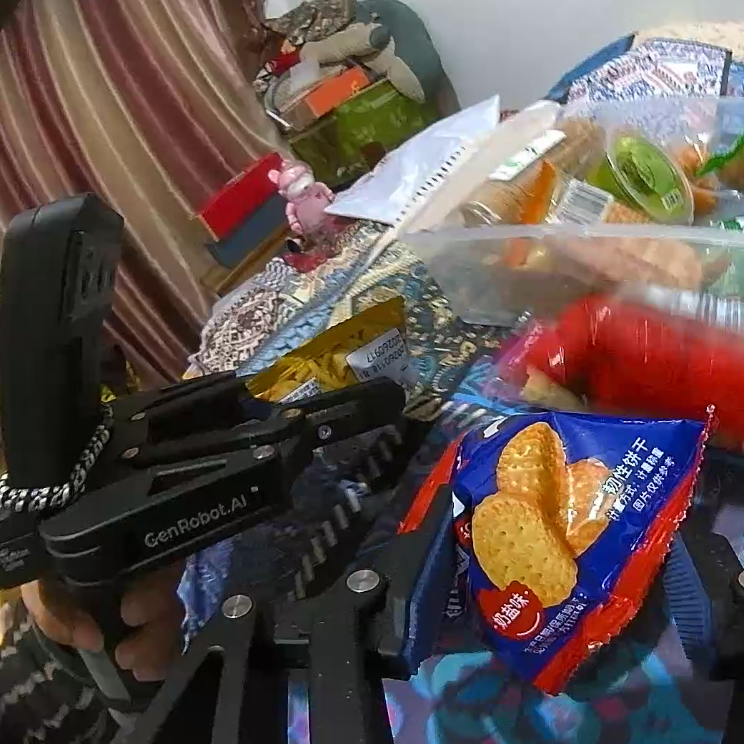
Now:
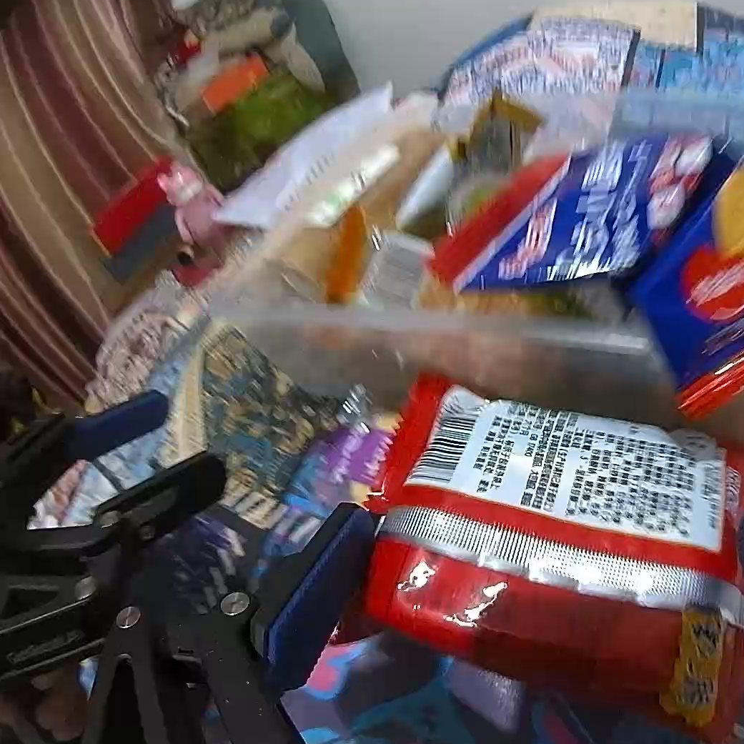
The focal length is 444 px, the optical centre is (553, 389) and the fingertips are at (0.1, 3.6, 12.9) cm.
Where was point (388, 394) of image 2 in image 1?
[555, 308]
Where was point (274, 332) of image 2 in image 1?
[459, 256]
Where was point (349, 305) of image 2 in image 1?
[542, 224]
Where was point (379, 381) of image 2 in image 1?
[548, 299]
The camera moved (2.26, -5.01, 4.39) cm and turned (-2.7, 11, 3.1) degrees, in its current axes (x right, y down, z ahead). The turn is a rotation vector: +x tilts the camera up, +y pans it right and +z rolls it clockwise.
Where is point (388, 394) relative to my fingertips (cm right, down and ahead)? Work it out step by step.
In image 1: (555, 308)
Lens distortion: small
With the camera's turn undone = (555, 308) rotated by (2.7, -11, -3.1) degrees = (463, 287)
Disparity in y = 287 - 394 = -107 px
Pixels from centre = 287 - 389 = -102 px
Depth = (focal length · move down - pixels from centre · move ahead) / disparity = (444 · (-5.01) - (-102) · 4.39) / (-107) = (-2224.44 - (-447.78)) / (-107) = -1776.66 / (-107) = 16.6 cm
Right of the camera ≈ -6.5 cm
Down from the camera ≈ 0.2 cm
Offset = (right, down, depth) - fingertips = (-6.5, 0.2, 16.6) - (0.1, 3.6, 12.9) = (-6.6, -3.4, 3.7) cm
Would the fingertips close on that exact spot? no
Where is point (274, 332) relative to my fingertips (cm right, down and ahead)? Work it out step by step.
In image 1: (459, 256)
Lens distortion: large, but it mostly cancels out here
With the camera's turn undone = (459, 256) rotated by (2.7, -11, -3.1) degrees = (354, 232)
Disparity in y = 232 - 332 = -100 px
Pixels from centre = 232 - 389 = -157 px
Depth = (focal length · move down - pixels from centre · move ahead) / disparity = (444 · (-5.01) - (-157) · 4.39) / (-100) = (-2224.44 - (-689.23)) / (-100) = -1535.21 / (-100) = 15.4 cm
Right of the camera ≈ -11.4 cm
Down from the camera ≈ -2.3 cm
Offset = (right, down, depth) - fingertips = (-11.4, -2.3, 15.4) - (0.1, 3.6, 12.9) = (-11.5, -5.9, 2.5) cm
Would the fingertips close on that exact spot? no
